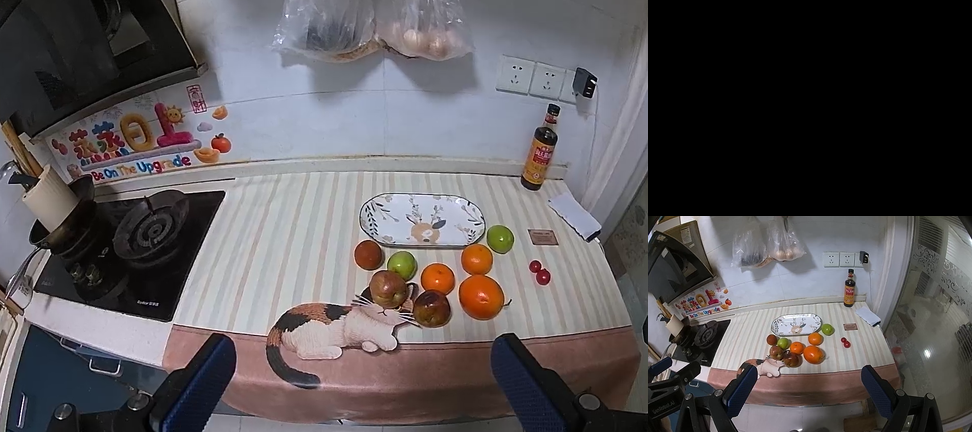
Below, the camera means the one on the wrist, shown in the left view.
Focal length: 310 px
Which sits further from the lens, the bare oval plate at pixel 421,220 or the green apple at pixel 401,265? bare oval plate
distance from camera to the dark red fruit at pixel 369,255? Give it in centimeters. 57.9
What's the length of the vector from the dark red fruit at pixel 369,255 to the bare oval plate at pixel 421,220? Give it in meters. 0.165
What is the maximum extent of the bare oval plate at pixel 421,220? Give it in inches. 10.9
